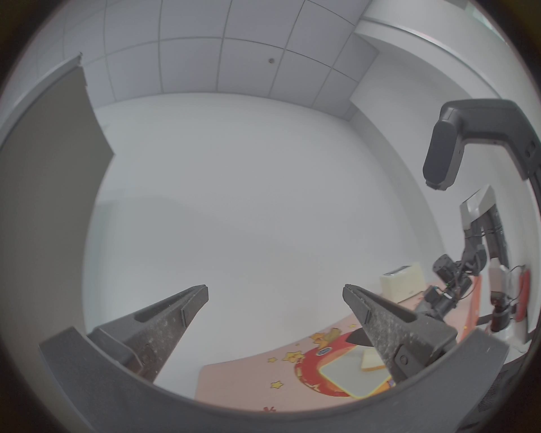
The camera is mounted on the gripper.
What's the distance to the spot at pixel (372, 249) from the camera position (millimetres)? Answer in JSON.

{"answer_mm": 687}

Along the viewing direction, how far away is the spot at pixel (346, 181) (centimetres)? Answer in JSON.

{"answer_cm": 84.0}

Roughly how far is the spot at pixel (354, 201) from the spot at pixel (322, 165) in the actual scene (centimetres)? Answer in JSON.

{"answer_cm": 28.7}

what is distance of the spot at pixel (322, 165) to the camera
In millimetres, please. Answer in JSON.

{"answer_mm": 835}

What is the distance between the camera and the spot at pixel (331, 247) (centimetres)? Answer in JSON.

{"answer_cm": 62.1}

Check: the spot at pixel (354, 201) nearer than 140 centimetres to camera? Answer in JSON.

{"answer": true}

